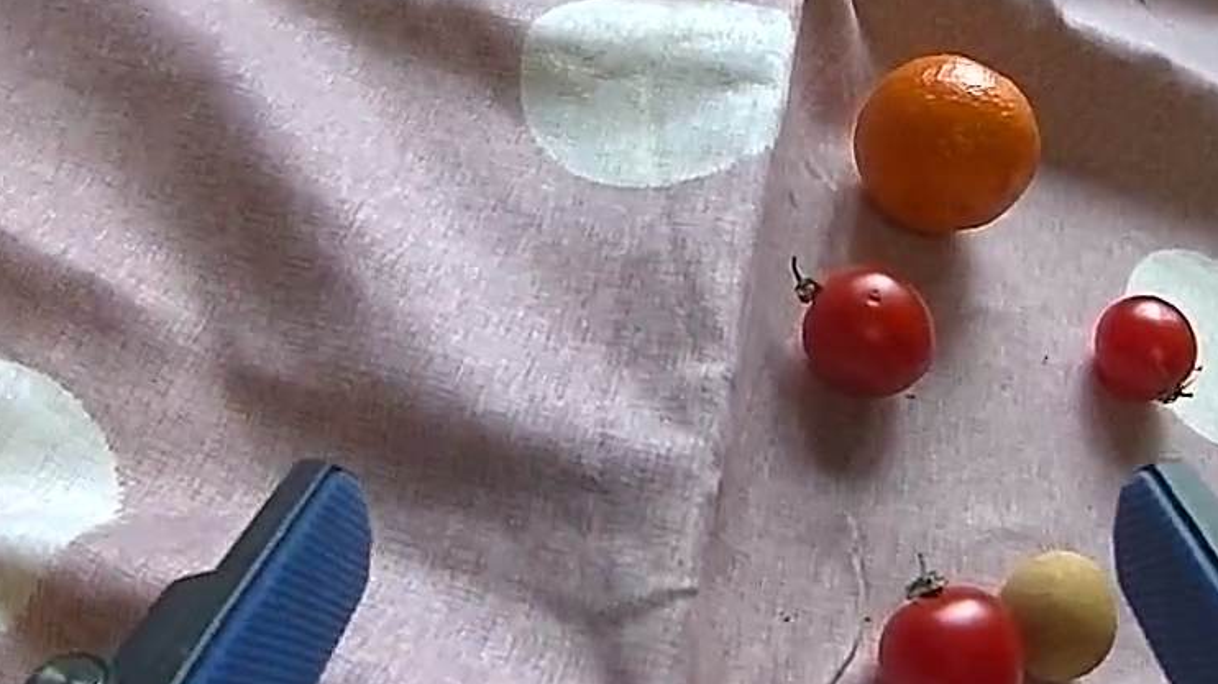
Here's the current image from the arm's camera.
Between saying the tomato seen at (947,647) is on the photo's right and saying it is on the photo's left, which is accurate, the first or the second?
The first.
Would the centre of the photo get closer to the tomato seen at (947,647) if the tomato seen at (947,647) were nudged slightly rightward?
No.
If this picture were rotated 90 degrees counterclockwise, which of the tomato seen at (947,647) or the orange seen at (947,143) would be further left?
The orange.
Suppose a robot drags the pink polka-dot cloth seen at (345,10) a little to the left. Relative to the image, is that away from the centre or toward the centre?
Away from the centre.
